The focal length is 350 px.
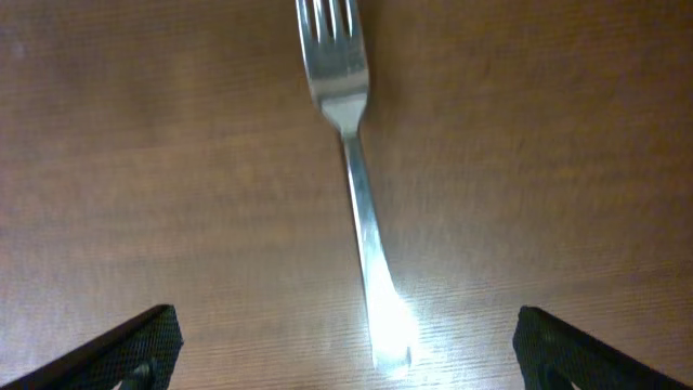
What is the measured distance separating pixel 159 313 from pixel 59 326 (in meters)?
0.130

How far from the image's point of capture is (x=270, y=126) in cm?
15.3

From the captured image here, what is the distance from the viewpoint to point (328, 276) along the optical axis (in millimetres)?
167

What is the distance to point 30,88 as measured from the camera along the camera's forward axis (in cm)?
14.8

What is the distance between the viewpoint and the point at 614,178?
0.524 ft

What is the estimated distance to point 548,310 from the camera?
172 millimetres

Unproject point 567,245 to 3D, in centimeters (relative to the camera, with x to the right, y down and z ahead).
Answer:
(10.7, 2.5, 16.6)

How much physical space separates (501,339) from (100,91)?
0.219 metres

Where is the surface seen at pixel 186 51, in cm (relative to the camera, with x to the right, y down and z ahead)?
(-6.6, -6.0, 14.6)

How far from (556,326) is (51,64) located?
20.2 cm

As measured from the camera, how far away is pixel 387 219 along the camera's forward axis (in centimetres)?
16.2

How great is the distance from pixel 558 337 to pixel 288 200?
11.3cm

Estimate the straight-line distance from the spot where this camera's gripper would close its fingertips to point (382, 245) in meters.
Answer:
0.072

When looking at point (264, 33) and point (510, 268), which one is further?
point (510, 268)

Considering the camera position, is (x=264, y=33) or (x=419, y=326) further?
(x=419, y=326)

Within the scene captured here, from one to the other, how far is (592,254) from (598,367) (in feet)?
0.410

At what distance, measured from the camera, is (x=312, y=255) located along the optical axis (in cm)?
16.4

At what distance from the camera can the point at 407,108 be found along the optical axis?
0.500 ft

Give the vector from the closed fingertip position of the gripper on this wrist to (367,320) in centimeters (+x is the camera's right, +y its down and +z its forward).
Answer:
(1.2, 2.7, 7.6)

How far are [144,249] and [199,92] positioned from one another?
3.03 inches

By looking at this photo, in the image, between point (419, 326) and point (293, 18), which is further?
point (419, 326)

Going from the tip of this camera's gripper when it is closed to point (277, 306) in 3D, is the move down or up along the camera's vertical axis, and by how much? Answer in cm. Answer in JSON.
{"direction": "down", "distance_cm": 1.9}

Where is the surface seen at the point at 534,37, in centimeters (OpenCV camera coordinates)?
(8.1, -6.6, 14.8)

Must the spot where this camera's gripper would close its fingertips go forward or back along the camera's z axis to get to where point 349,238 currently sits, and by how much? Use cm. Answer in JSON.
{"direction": "forward", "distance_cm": 6.8}

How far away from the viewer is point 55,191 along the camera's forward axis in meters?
0.157
